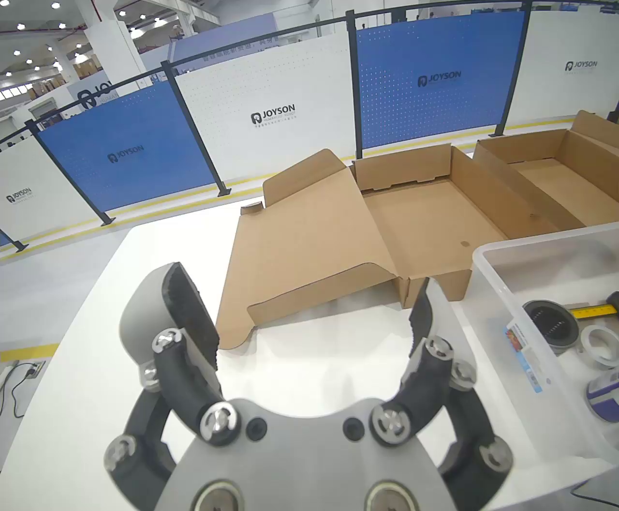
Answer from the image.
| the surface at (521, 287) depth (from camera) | 291 millimetres |
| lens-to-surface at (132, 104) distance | 1920 millimetres |
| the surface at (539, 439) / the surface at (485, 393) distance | 58 millimetres |
